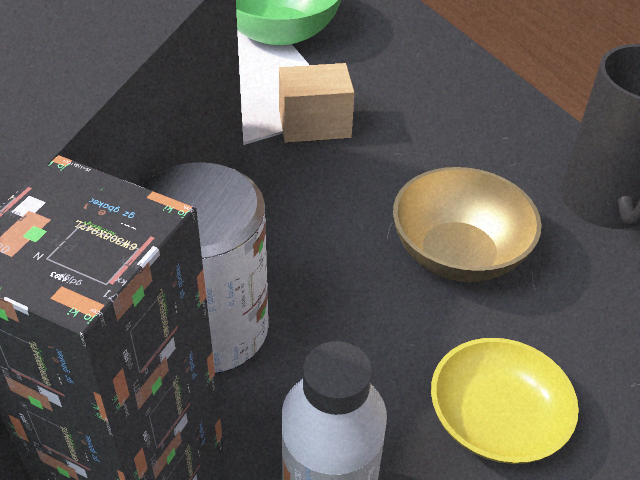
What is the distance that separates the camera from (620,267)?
0.57 m

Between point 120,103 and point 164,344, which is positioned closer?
point 164,344

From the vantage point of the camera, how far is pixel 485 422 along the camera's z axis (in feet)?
1.57

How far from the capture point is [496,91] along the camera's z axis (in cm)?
70.9

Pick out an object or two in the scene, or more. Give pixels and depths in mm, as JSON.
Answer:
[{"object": "bowl", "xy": [504, 400], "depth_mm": 488}, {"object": "bottle", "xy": [333, 418], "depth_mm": 364}]

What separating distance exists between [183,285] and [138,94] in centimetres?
14.3

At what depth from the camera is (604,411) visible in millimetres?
489

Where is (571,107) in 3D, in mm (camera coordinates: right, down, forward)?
(621, -327, 2050)

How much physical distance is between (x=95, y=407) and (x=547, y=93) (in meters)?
1.94

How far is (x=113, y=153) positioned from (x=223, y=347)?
0.13 metres

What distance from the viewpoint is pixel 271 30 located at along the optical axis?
70.2 centimetres

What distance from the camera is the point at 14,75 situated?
420 mm

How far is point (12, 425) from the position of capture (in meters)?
0.37

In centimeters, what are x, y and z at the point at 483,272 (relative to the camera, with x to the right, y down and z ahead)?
(10.2, 2.0, 52.0)

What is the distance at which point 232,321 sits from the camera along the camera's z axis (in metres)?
0.47

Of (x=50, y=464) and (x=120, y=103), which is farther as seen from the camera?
(x=120, y=103)

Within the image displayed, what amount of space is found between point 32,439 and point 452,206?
0.33m

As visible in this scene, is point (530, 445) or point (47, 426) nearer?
point (47, 426)
